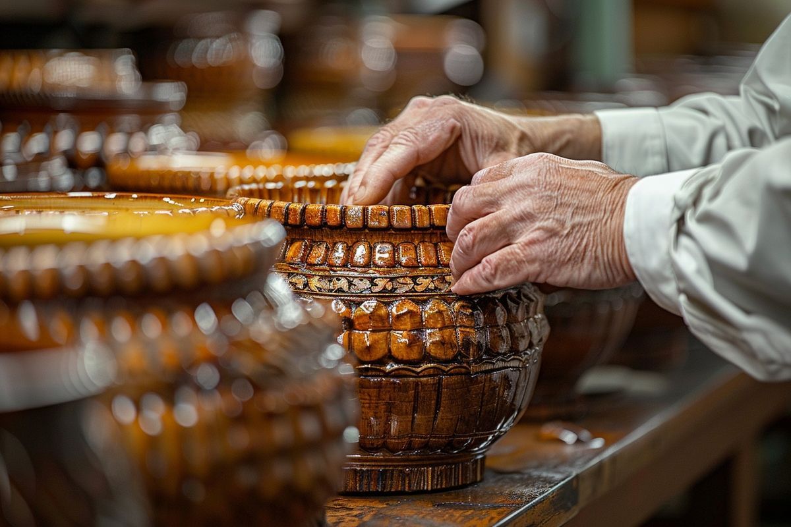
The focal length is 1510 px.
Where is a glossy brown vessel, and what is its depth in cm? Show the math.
Location: (407, 333)
Opposite edges: (310, 177), (481, 475)
Apparent size = sqrt((481 - 310)^2 + (475 - 177)^2) = 344 px
Actual size: about 26.5 cm
Distance = focal length * actual size / apparent size = 1510 * 26.5 / 344 = 116.3 cm
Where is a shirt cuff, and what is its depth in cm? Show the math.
Location: (653, 234)
Opposite edges: (653, 176), (656, 302)
Apparent size = sqrt((656 - 653)^2 + (302 - 176)^2) = 126 px
Actual size: about 10.1 cm
Distance = focal length * actual size / apparent size = 1510 * 10.1 / 126 = 121.0 cm
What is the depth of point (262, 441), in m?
0.89
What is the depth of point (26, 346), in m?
0.85
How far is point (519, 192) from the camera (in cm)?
122.9
